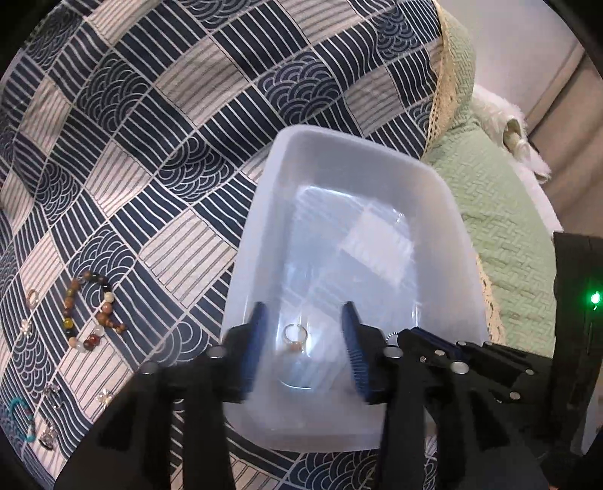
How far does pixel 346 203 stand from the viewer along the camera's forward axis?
0.28 m

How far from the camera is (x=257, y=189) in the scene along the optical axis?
169 millimetres

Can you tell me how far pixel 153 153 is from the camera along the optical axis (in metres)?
0.20

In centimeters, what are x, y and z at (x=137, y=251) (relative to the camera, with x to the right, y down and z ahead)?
(-15.6, 0.1, 18.3)

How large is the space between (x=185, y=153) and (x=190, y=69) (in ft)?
0.31

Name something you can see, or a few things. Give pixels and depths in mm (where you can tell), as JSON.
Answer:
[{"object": "turquoise bracelet", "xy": [20, 418]}, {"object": "gold ring", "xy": [293, 334]}, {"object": "white plastic bin", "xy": [444, 195], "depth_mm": 233}, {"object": "brown bead bracelet", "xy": [89, 311]}, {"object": "blue checked cloth", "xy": [189, 112], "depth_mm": 190}]

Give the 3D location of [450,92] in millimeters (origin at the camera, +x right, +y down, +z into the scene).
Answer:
(198, -208, 204)

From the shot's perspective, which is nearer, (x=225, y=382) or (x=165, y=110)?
(x=225, y=382)

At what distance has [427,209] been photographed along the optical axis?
0.25 meters

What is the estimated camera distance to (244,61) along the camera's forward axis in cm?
16.8

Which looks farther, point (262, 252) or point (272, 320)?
point (272, 320)

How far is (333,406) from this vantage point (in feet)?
0.53

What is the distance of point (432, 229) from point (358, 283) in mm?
114

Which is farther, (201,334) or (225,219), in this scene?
(225,219)

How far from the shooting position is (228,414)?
0.305 ft

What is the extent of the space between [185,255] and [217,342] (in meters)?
0.08

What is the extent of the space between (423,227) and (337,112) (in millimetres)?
174

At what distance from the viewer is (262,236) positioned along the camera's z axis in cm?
14.9
